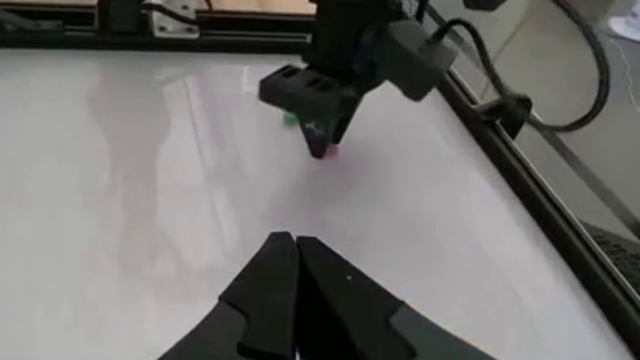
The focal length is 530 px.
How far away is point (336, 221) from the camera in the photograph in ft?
1.519

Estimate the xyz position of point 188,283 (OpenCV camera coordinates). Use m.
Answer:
(-0.096, 0.075, 0.378)

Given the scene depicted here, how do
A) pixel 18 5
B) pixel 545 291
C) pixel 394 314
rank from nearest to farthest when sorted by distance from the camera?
pixel 394 314 → pixel 545 291 → pixel 18 5

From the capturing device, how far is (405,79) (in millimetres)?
428

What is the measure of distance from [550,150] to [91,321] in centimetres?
223.0

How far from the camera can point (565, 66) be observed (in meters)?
2.865

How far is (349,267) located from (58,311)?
1.016 ft

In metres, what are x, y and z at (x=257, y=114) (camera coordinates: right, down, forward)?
(-0.066, -0.068, 0.548)

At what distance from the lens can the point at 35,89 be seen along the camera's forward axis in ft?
1.620

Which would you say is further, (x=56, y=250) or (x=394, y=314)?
(x=56, y=250)

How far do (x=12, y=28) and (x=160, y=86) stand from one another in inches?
6.75

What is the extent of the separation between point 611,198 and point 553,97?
0.648m

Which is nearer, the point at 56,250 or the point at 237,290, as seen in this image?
the point at 237,290

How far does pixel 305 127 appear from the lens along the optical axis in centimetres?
49.1

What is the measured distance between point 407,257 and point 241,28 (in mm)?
365

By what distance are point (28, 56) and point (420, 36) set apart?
39.9 cm

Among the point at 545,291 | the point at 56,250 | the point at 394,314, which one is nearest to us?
the point at 394,314

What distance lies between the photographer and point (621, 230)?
6.500 feet

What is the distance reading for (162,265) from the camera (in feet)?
1.259

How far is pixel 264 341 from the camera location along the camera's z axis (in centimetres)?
6.3

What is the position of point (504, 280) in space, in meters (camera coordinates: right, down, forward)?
(0.148, 0.082, 0.460)

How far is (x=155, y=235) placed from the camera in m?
0.403
